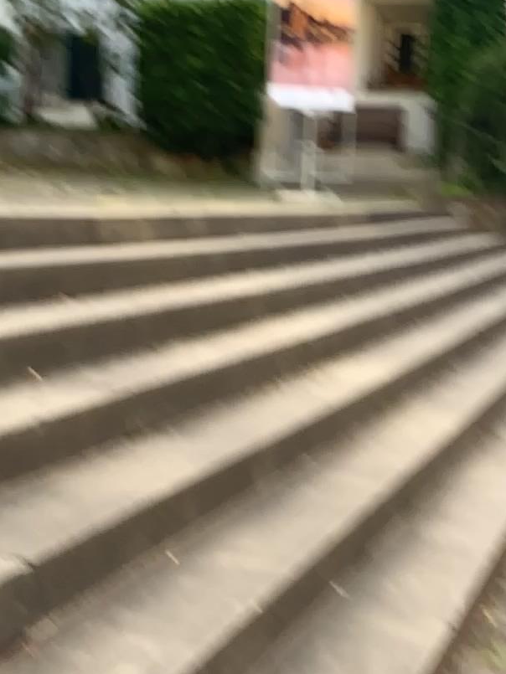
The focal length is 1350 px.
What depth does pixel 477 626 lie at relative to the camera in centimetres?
386

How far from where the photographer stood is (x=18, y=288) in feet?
15.0

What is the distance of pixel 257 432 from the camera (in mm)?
4401

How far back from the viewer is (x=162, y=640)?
2.84 meters

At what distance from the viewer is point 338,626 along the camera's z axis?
3.21m

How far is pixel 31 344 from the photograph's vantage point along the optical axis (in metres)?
4.06

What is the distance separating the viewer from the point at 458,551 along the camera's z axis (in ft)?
13.8

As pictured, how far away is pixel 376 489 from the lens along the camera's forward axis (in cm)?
439

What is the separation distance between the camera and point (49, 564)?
2848mm
